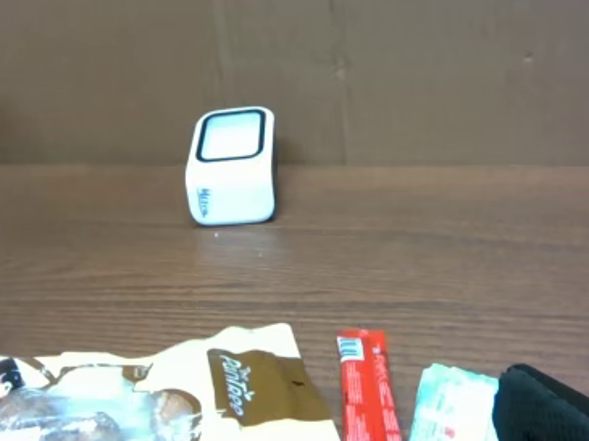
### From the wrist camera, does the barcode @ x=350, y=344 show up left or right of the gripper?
right

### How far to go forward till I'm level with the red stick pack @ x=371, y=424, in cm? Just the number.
12.5

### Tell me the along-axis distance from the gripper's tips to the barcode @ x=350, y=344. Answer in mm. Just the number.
205

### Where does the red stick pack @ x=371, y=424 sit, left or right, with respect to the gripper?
right

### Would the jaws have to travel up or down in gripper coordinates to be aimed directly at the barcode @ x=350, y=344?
down

